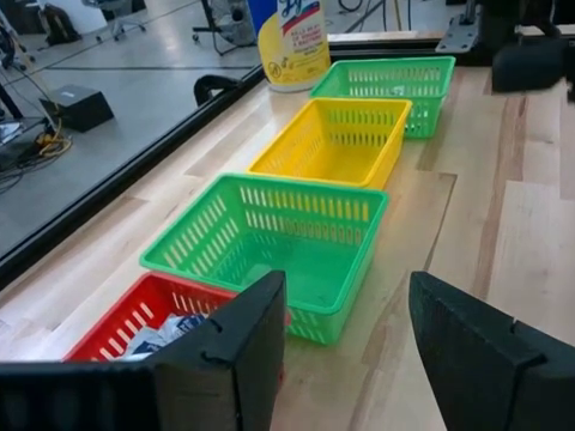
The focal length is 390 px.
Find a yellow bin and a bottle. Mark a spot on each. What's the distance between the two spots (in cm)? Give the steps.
Yellow bin: at (338, 144), depth ≈ 44.5 cm
Bottle: at (288, 19), depth ≈ 53.4 cm
Difference across the image ≈ 20.1 cm
Depth difference = 53.4 - 44.5 = 8.9 cm
Straight-line distance = √(difference across the image² + depth difference²) = √(20.1² + 8.9²) = 22.0 cm
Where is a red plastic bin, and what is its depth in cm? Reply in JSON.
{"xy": [162, 295], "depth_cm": 26.1}
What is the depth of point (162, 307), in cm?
26.3
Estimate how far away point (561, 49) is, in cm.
22.1
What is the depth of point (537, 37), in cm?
56.3
